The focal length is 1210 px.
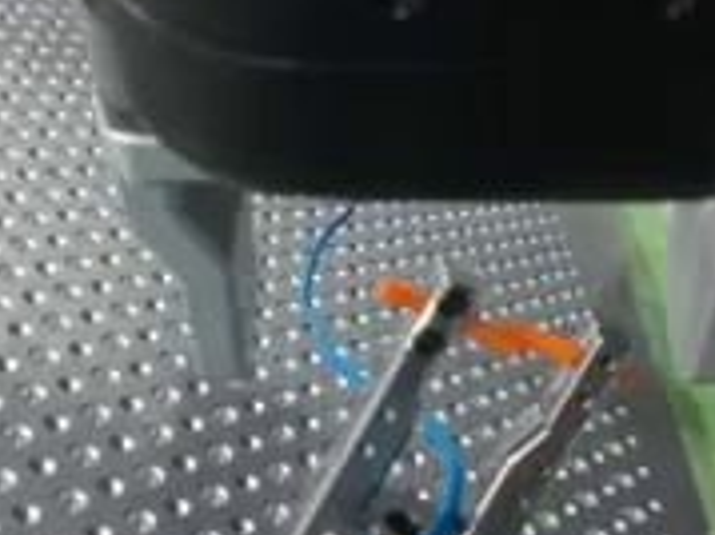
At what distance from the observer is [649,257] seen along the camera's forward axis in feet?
2.21

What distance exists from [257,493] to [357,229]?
20.6cm

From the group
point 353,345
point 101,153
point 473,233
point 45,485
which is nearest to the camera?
point 45,485

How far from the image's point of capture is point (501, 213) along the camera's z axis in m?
0.64

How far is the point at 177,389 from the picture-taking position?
1.308ft

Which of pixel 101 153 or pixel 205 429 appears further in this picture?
pixel 101 153

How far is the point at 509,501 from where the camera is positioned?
0.593 ft

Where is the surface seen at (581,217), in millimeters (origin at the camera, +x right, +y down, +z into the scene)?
(126, -28, 683)

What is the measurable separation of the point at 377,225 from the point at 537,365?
0.10 m

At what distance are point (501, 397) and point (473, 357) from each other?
2.3cm

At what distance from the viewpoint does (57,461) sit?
348 mm

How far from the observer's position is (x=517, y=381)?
1.635 feet

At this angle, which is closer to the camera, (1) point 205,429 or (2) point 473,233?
(1) point 205,429

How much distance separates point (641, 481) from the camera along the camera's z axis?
18.51 inches

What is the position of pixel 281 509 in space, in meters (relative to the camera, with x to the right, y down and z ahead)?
(-0.023, 0.074, 0.371)

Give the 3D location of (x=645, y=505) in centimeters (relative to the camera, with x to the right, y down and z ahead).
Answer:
(10.9, 9.0, 45.7)

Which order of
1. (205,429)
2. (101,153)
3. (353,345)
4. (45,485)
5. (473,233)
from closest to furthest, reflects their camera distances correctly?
(45,485) < (205,429) < (353,345) < (101,153) < (473,233)

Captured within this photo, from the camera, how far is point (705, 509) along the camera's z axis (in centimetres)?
47.2

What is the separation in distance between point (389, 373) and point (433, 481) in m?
0.26

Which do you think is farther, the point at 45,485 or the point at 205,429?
the point at 205,429

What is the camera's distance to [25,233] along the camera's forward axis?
0.44m

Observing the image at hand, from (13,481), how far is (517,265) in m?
0.32

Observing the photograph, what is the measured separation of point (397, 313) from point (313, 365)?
7.0 cm
